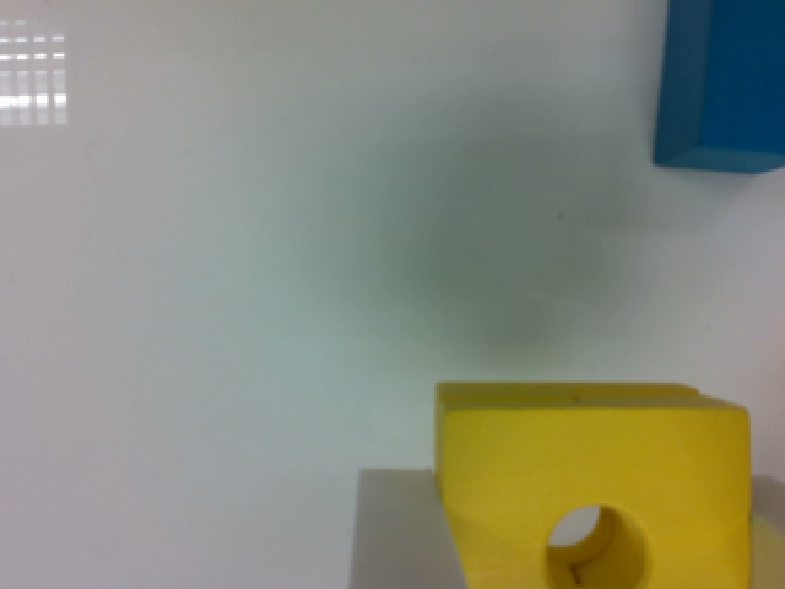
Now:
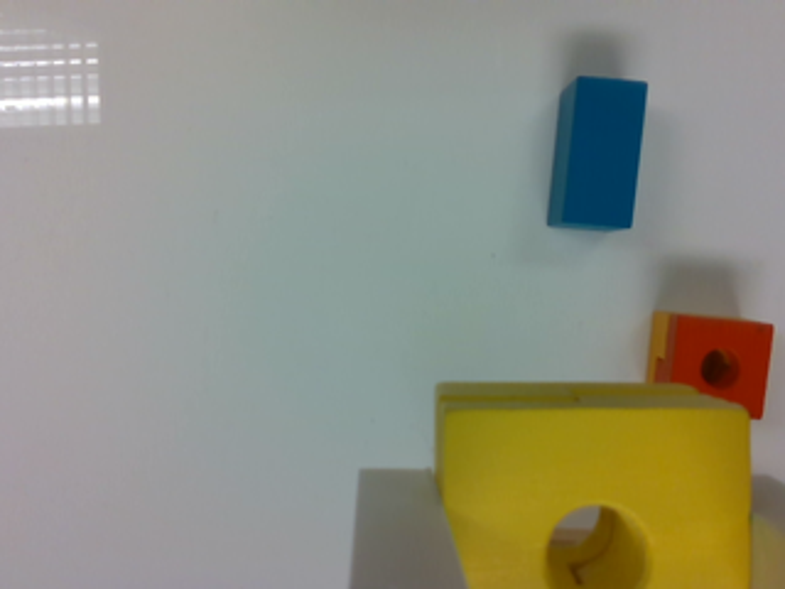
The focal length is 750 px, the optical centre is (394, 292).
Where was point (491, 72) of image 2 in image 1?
out of view
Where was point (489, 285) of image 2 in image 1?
[554, 266]
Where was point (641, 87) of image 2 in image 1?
out of view
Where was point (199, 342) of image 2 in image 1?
[69, 364]
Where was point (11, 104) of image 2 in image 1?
out of view
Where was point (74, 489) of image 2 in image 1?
out of view
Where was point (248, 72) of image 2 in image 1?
out of view
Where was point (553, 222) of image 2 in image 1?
[668, 154]
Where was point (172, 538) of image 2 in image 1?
out of view
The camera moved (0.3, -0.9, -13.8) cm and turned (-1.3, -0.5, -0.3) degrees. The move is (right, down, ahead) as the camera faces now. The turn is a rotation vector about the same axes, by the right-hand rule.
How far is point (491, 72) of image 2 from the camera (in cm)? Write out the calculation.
Same point in image 1: out of view, so can't triangulate
Depth ≈ 33.8 cm
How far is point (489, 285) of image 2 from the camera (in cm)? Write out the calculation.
Same point in image 1: (554, 266)
Lens distortion: small
Corrected for the turn = (554, 266) rotated by (1.3, 0.5, 0.3) degrees = (561, 250)
Shift in x = 561 - 489 = 72 px
Pixels from centre = 561 - 394 = 167 px
Depth = (focal length × move right - pixels from centre × move ahead) / shift = (750 × 0.3 - 167 × (-13.8)) / 72 = (225 - (-2304.6)) / 72 = 2529.6 / 72 = 35.1 cm
